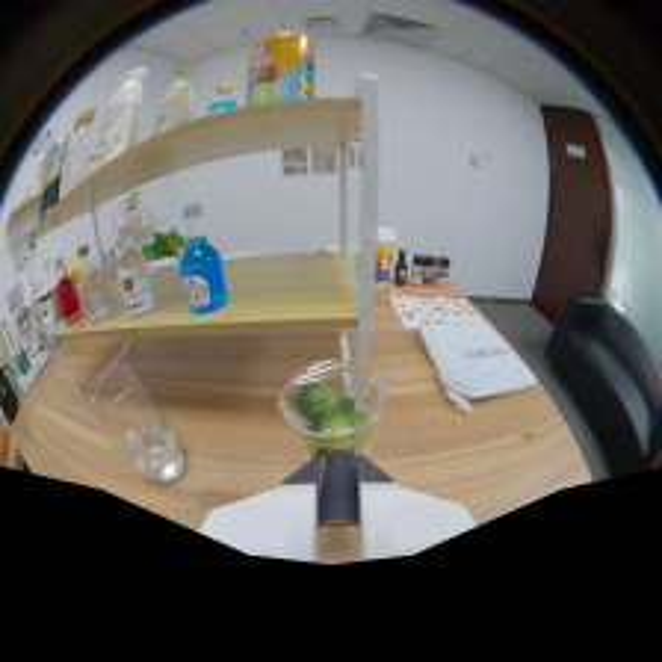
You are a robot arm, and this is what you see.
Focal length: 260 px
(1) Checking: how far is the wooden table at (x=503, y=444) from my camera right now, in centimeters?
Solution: 25.3
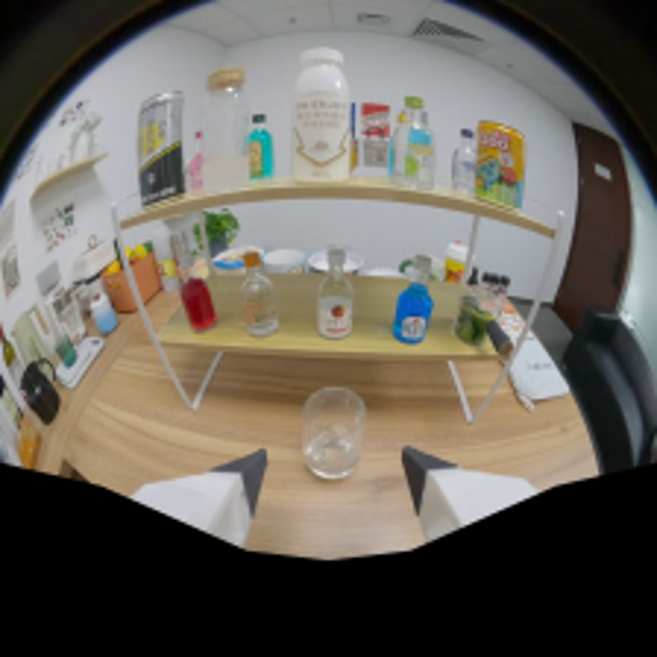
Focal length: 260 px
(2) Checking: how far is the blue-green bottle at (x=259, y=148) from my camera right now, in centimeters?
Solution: 25.4
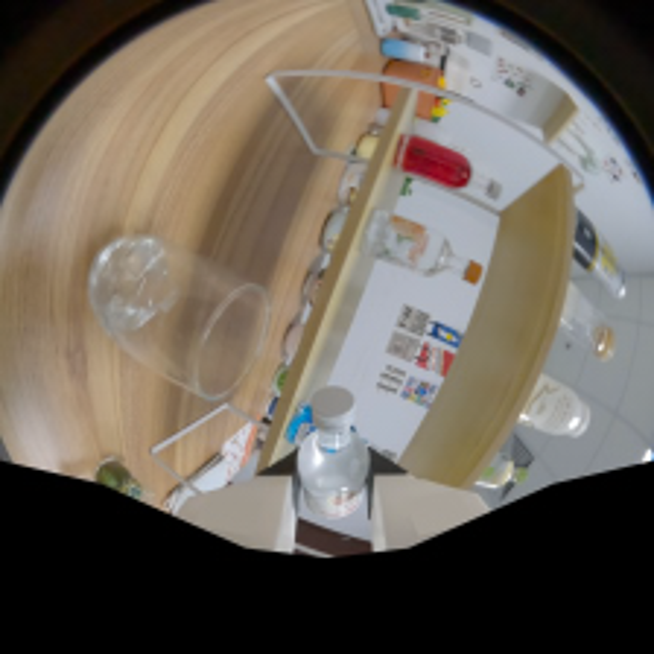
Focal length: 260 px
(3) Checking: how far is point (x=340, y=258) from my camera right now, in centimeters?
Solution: 16.3
